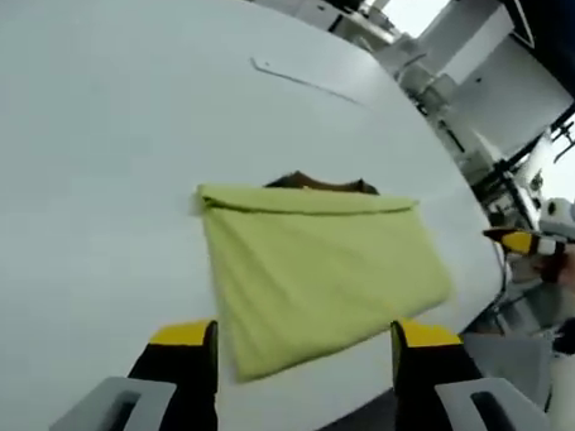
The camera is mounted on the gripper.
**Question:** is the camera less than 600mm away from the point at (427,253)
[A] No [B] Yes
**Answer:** B

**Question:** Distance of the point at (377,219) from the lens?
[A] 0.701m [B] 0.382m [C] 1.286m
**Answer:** B

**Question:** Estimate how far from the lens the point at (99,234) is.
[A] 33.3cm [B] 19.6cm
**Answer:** B

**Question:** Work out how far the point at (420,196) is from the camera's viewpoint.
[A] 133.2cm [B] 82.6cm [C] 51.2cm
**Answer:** C

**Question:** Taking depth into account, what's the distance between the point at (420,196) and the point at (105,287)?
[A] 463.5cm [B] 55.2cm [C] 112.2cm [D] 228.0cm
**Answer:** B

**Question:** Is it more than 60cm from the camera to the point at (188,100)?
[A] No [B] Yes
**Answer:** A

